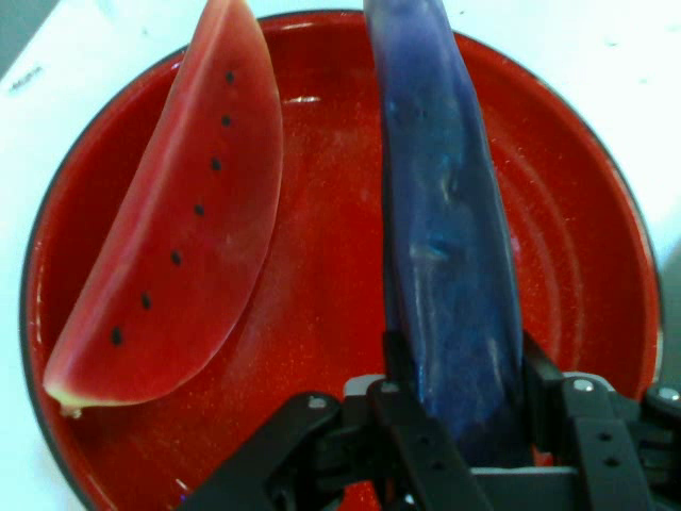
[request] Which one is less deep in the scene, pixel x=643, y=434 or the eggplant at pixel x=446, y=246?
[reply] Pixel x=643, y=434, I think.
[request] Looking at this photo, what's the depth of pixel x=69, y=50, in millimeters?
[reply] It's about 311mm away.
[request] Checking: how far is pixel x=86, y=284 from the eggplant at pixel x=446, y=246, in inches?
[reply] That's roughly 4.2in.
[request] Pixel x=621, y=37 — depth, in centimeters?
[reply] Approximately 32.7cm.
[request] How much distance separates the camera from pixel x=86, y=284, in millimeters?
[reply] It's about 193mm away.
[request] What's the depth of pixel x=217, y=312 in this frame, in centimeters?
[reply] Close to 24.4cm.
